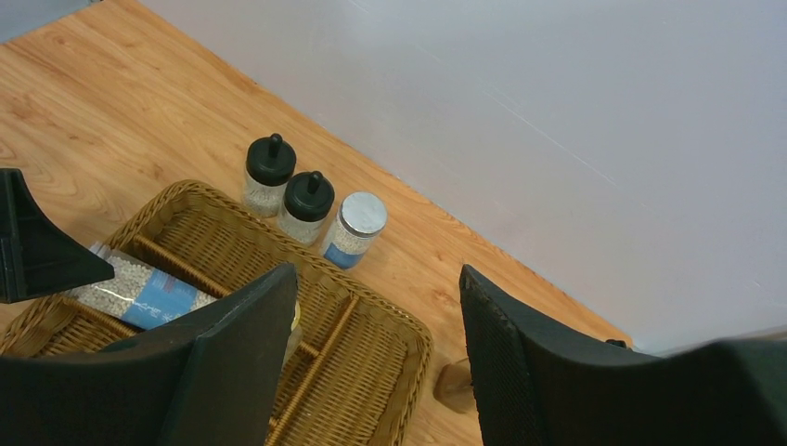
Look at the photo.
Q: Tell me the sideways offset of the wicker basket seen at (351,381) relative to the end effector.
(A) right 4.4 centimeters
(B) left 4.4 centimeters
A: B
Q: Sideways distance, fingertips to the grey lid?
(A) right 2.4 centimeters
(B) left 2.4 centimeters
A: B
Q: how far in front of the tool tip is the grey lid, along the approach
(A) 15.8 centimeters
(B) 22.7 centimeters
(C) 10.9 centimeters
A: B
Q: Estimate the distance between the camera and the wicker basket.
(A) 106.7 centimeters
(B) 51.2 centimeters
A: B
